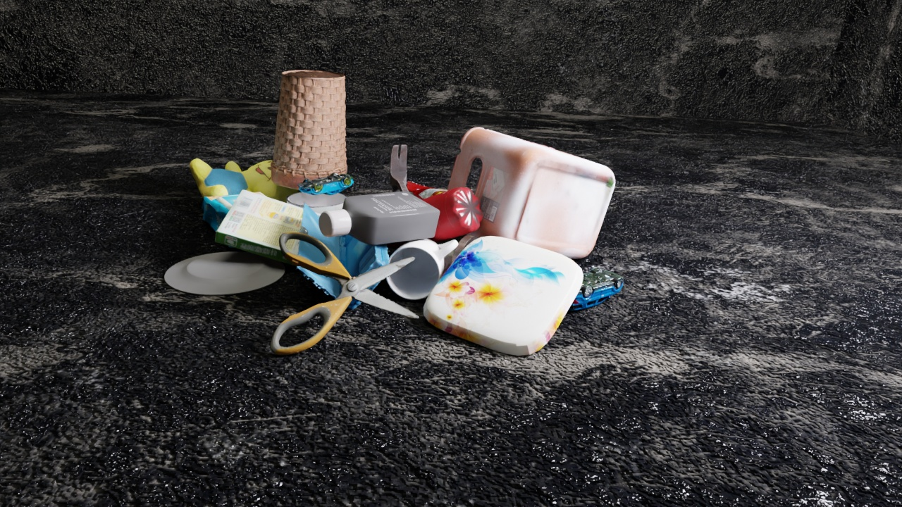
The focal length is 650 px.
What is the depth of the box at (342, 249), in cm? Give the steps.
Edges: (301, 220), (388, 263)
Actual size ~ 14.7 cm
Size in the image = sqrt((388 - 301)**2 + (263 - 220)**2) = 97 px
Depth = focal length * actual size / size in the image = 650 * 14.7 / 97 = 98.5 cm
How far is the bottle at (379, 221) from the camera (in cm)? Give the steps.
Edges: (319, 225), (439, 212)
Actual size ~ 17.4 cm
Size in the image = sqrt((439 - 319)**2 + (225 - 212)**2) = 121 px
Depth = focal length * actual size / size in the image = 650 * 17.4 / 121 = 93.5 cm
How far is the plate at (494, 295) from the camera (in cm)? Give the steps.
Edges: (444, 272), (565, 316)
Actual size ~ 17.5 cm
Size in the image = sqrt((565 - 444)**2 + (316 - 272)**2) = 129 px
Depth = focal length * actual size / size in the image = 650 * 17.5 / 129 = 88.2 cm
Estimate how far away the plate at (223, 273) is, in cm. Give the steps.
Edges: (164, 277), (284, 269)
Actual size ~ 18.9 cm
Size in the image = sqrt((284 - 164)**2 + (277 - 269)**2) = 120 px
Depth = focal length * actual size / size in the image = 650 * 18.9 / 120 = 102.4 cm
